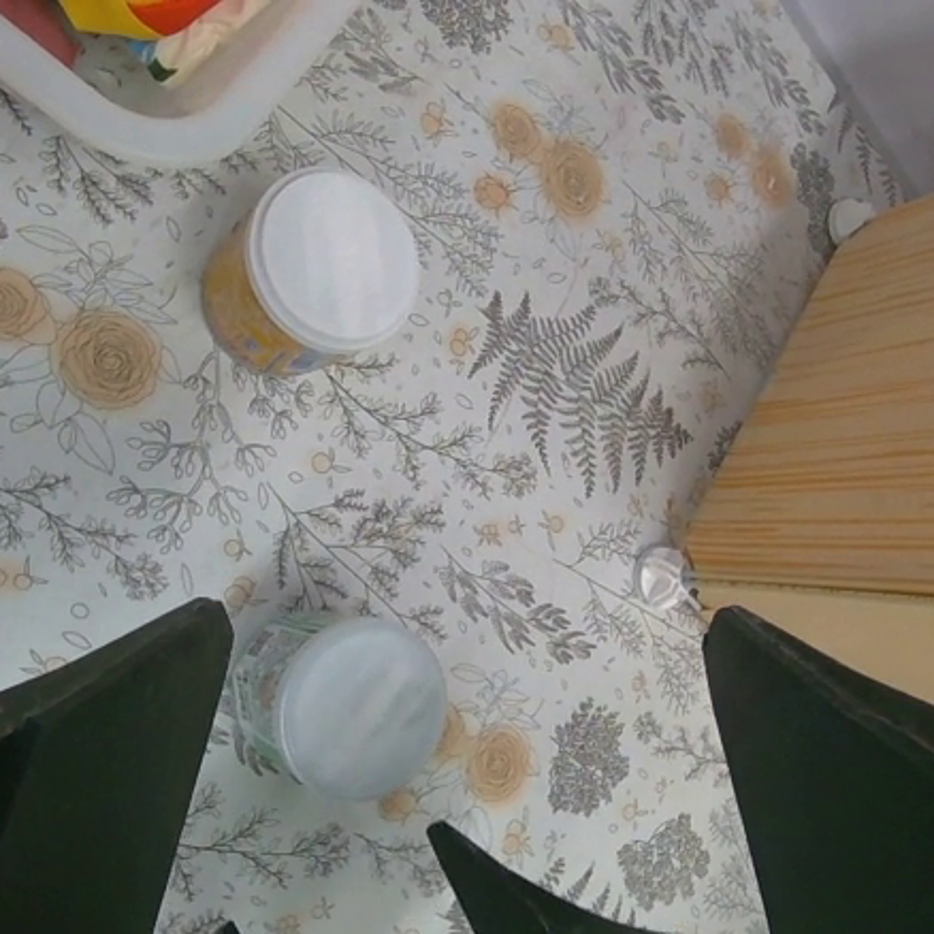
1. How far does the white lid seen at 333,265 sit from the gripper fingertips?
Around 19.0 cm.
